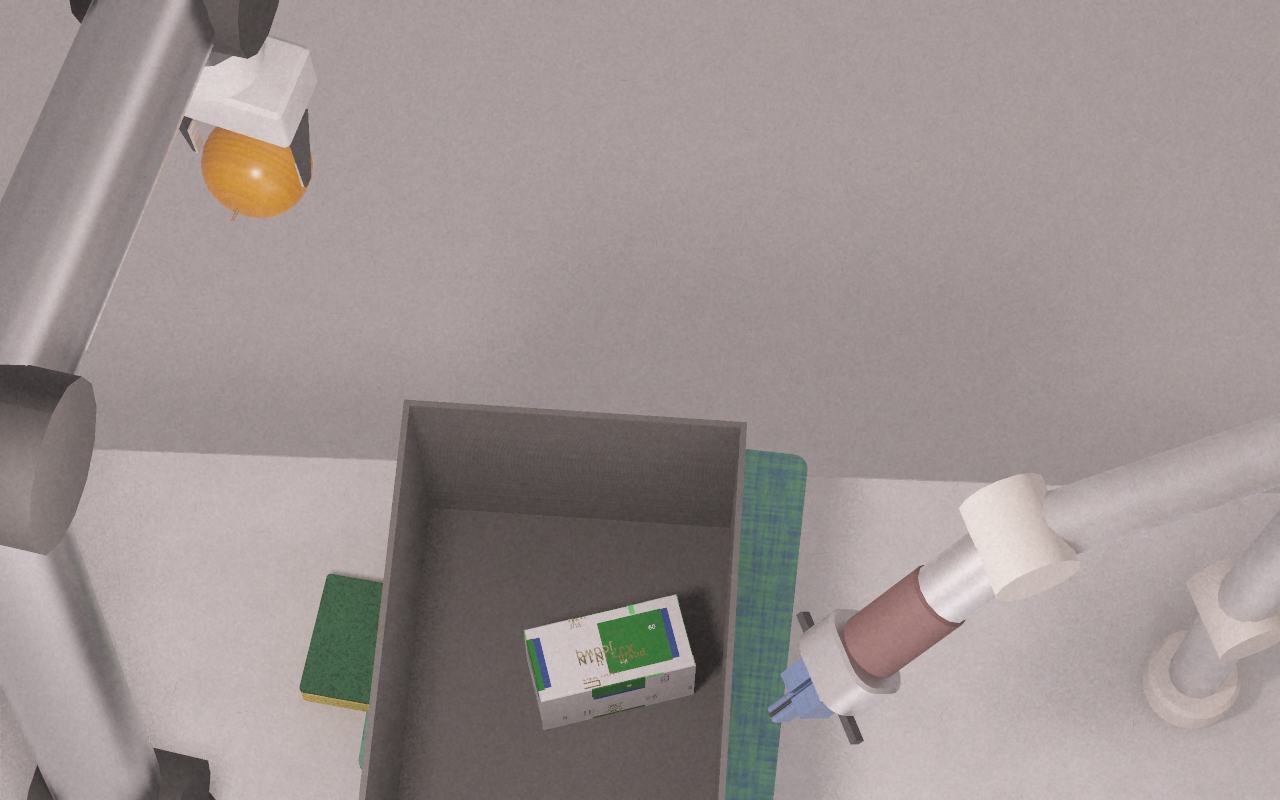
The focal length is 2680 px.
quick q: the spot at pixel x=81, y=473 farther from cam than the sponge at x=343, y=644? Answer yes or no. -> No.
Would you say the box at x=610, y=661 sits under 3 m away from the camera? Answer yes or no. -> Yes.
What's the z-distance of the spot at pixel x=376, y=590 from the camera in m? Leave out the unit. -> 2.17
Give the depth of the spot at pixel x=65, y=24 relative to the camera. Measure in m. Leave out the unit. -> 3.20
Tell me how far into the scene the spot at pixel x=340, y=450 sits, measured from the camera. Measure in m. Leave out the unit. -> 2.98
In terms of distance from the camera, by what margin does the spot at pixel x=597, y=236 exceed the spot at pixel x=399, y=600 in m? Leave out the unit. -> 1.05
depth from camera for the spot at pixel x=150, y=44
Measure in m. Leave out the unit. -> 1.58
